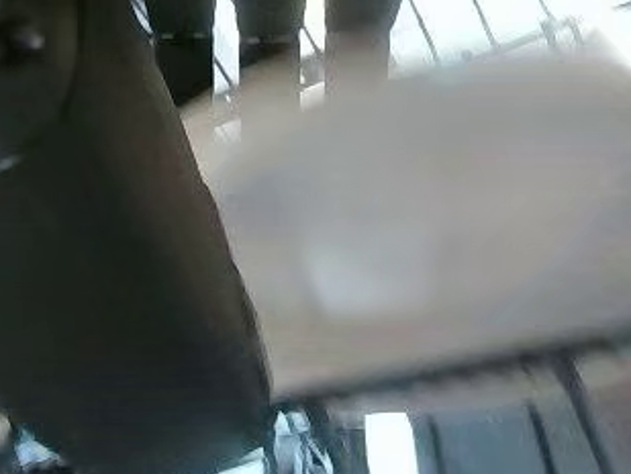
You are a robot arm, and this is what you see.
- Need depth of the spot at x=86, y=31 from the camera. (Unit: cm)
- approx. 5.0 cm
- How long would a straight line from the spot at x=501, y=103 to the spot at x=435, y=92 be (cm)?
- approx. 1.2 cm
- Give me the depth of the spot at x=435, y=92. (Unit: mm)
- approx. 122 mm
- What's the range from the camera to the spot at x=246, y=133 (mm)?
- approx. 124 mm
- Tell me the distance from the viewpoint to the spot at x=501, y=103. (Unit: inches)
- approx. 4.8 in
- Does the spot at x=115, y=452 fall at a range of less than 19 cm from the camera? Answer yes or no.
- yes
